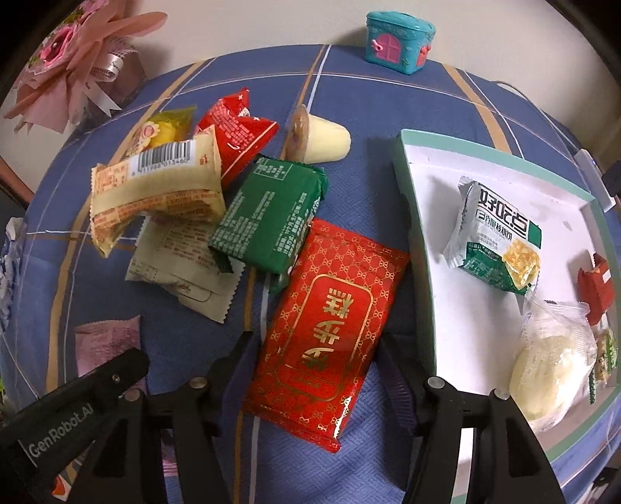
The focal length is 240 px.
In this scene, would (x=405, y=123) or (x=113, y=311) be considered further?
(x=405, y=123)

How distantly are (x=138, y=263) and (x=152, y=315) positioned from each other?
34mm

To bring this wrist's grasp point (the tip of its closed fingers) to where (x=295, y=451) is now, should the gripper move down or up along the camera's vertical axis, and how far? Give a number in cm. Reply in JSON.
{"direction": "down", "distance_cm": 5.8}

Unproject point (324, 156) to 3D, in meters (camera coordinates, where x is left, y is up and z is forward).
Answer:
(-0.006, 0.076, 0.143)

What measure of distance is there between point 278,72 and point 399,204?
0.234 metres

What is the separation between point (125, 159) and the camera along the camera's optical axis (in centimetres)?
9.0

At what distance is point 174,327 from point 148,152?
103 mm

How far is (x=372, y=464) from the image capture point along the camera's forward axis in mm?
95

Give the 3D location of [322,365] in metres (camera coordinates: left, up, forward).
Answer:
(-0.004, -0.042, 0.103)

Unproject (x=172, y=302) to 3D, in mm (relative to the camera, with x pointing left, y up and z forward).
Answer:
(88, -19, 128)

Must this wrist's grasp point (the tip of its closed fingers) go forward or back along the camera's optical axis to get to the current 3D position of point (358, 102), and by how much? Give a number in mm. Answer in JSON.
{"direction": "forward", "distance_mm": 53}

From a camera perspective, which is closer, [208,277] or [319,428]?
[319,428]

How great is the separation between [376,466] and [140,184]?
195 millimetres

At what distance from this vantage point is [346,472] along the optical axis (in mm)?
94

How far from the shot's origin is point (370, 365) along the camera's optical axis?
0.115m

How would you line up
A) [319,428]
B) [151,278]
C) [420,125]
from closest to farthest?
[319,428] < [151,278] < [420,125]

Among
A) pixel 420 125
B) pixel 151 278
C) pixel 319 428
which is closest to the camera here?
pixel 319 428

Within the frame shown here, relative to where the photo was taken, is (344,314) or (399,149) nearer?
(344,314)

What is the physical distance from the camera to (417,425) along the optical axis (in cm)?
5.9

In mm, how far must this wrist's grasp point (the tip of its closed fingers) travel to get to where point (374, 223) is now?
76

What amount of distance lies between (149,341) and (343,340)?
12.0 centimetres

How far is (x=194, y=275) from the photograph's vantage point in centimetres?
12.0

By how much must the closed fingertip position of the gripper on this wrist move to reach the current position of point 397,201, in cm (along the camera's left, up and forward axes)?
(-5.3, 8.4, 1.6)

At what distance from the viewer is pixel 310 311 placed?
0.111 m

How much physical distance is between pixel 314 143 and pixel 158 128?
0.128 meters

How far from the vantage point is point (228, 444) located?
10.1 centimetres

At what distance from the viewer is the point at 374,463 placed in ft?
0.313
